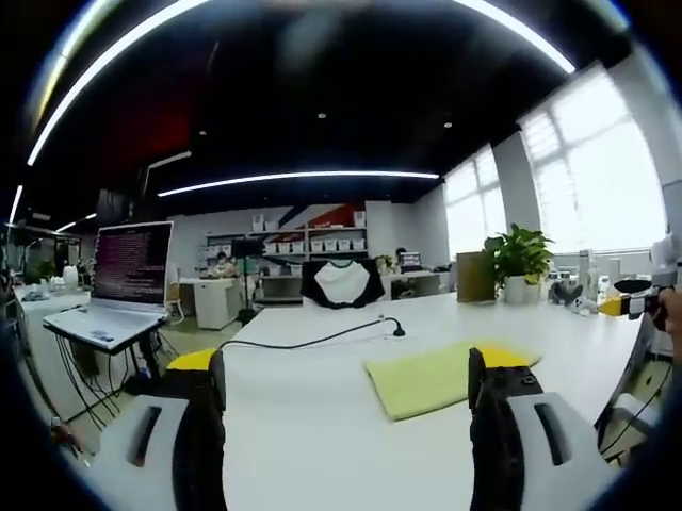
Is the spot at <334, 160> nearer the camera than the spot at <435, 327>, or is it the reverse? The spot at <435, 327>.
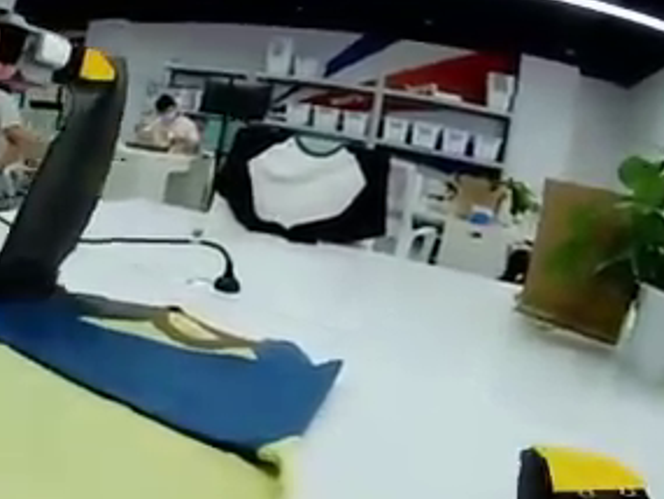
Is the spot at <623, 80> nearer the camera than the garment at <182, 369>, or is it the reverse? The garment at <182, 369>.
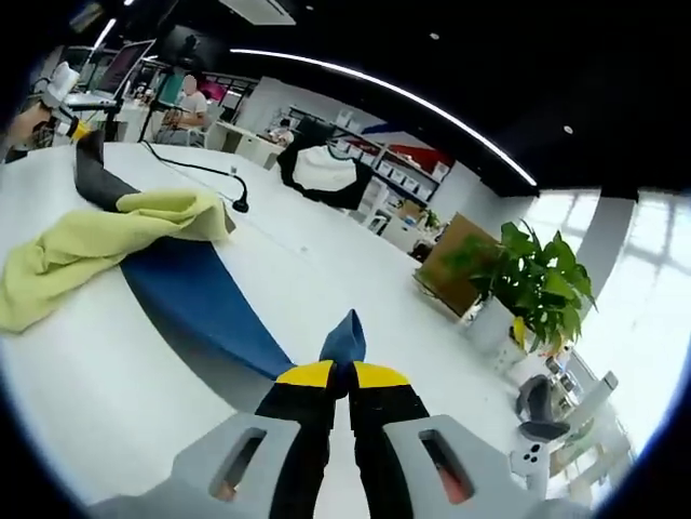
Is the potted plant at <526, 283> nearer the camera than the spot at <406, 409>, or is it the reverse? The spot at <406, 409>.
